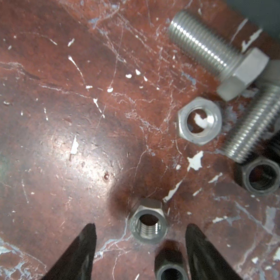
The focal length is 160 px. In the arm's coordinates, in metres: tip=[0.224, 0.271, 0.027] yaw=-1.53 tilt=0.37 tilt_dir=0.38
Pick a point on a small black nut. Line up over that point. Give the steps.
Small black nut: at (171, 267)
Where the gripper would land: (138, 223)
Gap right in the image ~ 0.021 m
Gap up in the image ~ -0.028 m
Image right, in the arm's axes = (cos(yaw), sin(yaw)) = (cos(-1.53), sin(-1.53)) = (0.041, -0.999)
Image up, in the arm's axes = (-sin(yaw), cos(yaw)) = (0.999, 0.041)
Move = gap right * image right + gap up * image up = 0.021 * (0.041, -0.999) + (-0.028) * (0.999, 0.041) = (-0.027, -0.022) m
Target = tip + move = (0.224, 0.271) + (-0.027, -0.022) = (0.197, 0.249) m
Length of the move = sqrt((-0.027)**2 + (-0.022)**2) = 0.035 m
Lined up already (within 0.02 m)? 0.035 >= 0.02, so no
